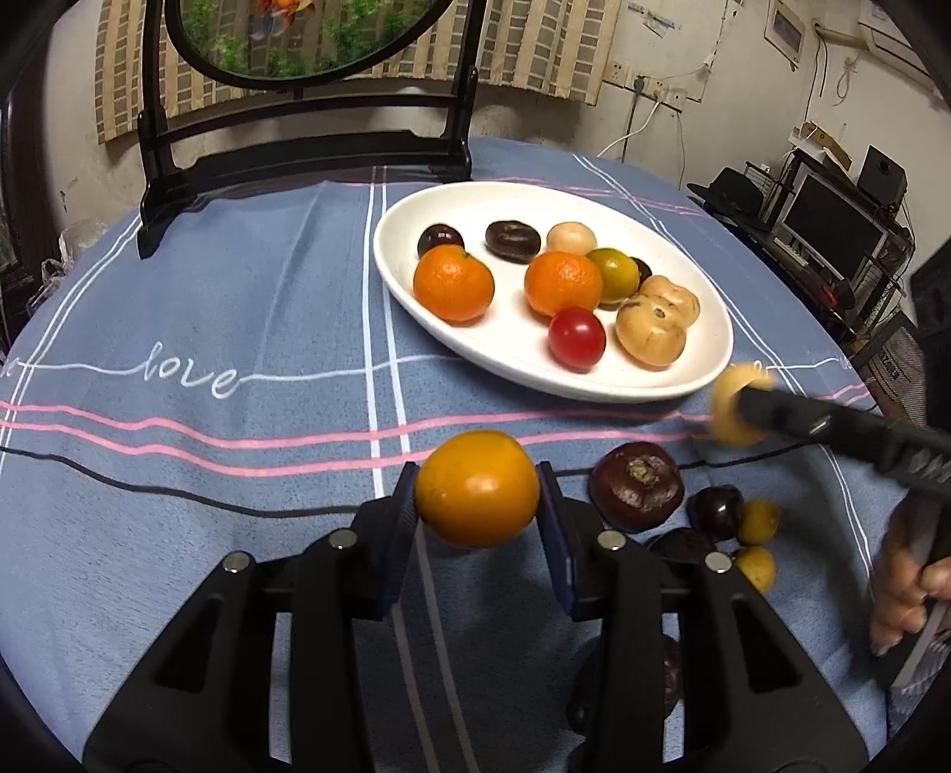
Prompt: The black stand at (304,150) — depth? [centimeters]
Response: Roughly 29.5 cm from the viewpoint.

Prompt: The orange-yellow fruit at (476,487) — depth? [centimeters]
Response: Roughly 9.3 cm from the viewpoint.

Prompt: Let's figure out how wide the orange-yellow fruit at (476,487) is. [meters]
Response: I'd say 0.036 m.

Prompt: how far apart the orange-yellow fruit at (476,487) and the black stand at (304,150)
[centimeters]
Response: Straight line: 37.7 cm.

